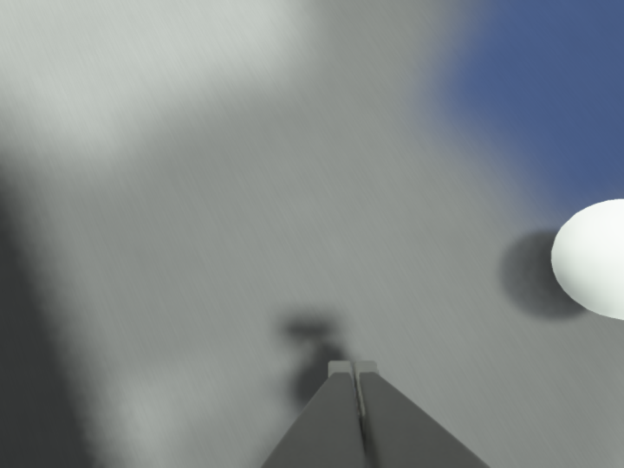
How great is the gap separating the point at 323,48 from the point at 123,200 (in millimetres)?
154

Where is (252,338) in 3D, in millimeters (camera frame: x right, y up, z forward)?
(-31, -55, 196)

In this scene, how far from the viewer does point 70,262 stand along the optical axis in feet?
0.674

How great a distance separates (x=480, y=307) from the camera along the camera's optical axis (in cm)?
20.1

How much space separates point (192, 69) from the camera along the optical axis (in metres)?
0.235

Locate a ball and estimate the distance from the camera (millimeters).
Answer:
(593,258), 164 millimeters

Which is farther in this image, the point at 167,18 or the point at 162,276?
the point at 167,18

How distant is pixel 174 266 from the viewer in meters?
0.205

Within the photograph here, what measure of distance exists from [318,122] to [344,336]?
126 millimetres

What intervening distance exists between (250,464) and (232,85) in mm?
211

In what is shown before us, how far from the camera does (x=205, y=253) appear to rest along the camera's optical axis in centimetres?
20.7

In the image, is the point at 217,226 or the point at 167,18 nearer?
the point at 217,226

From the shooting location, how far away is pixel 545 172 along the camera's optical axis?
22.0 centimetres

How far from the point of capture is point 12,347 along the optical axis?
7.66 inches

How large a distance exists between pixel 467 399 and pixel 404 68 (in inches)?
7.65

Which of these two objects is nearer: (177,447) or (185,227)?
(177,447)

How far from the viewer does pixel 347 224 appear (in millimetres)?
211

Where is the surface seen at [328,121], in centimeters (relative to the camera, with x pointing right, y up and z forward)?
(1.0, 6.8, 22.7)
